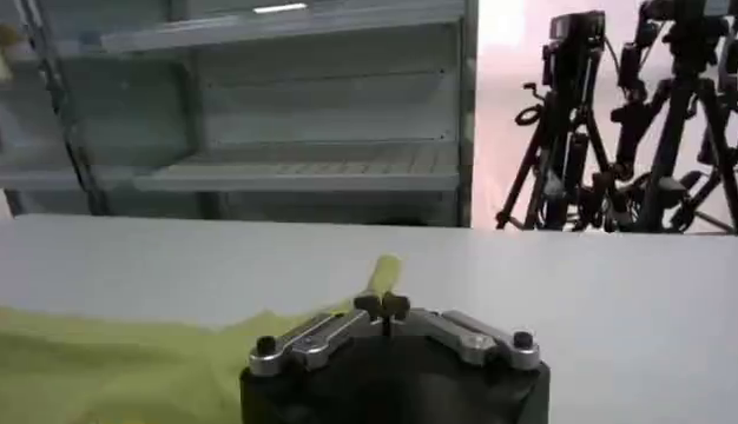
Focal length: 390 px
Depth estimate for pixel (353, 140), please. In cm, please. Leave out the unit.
130.1

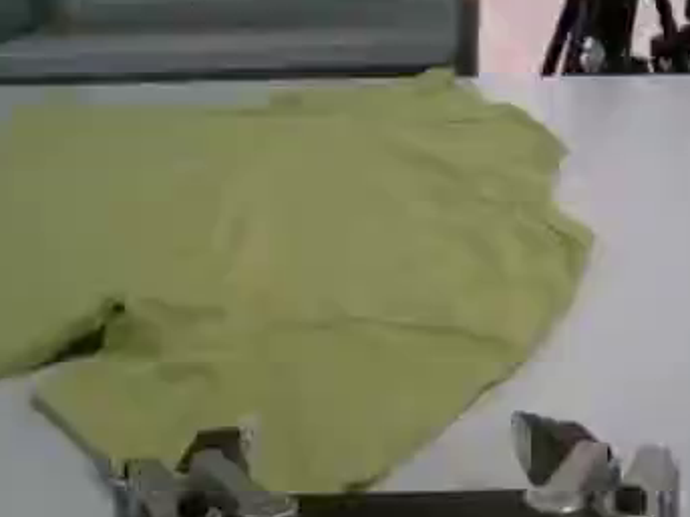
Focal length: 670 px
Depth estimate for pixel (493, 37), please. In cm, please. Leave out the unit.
142.0

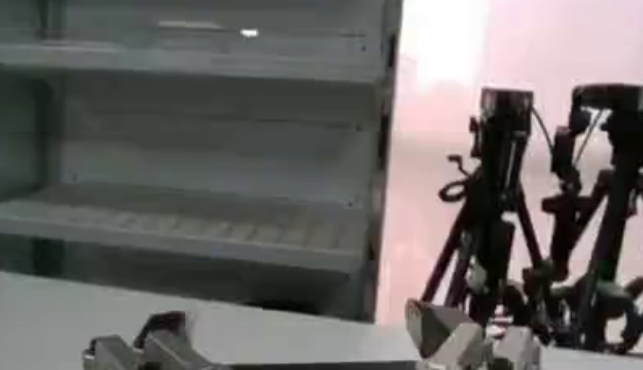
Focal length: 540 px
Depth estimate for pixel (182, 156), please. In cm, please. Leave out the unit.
143.1

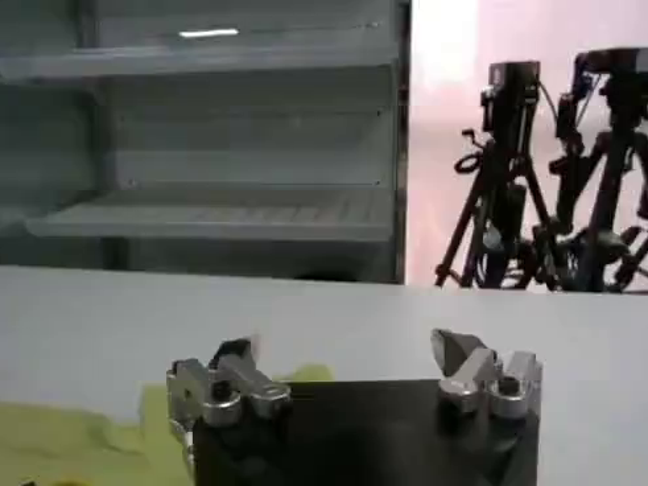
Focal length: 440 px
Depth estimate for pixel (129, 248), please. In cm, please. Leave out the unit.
145.2

